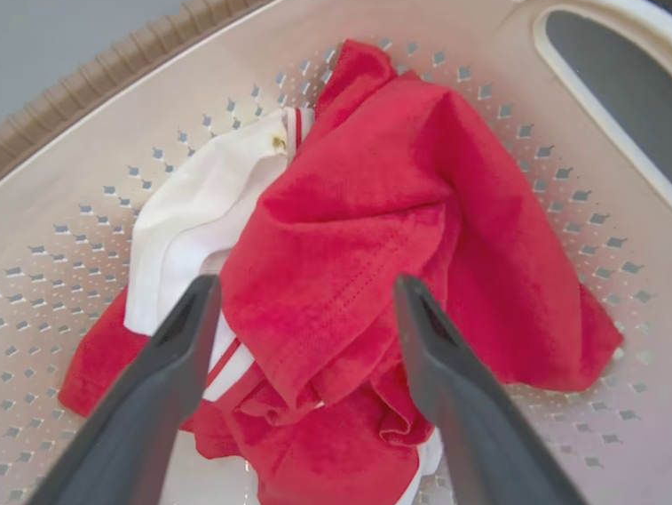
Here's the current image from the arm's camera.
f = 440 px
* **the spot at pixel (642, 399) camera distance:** 0.17 metres
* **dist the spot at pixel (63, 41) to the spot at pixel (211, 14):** 0.19 metres
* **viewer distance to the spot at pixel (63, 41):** 0.26 metres
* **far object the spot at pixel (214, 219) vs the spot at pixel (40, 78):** the spot at pixel (40, 78)
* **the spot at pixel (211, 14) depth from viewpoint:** 0.14 metres
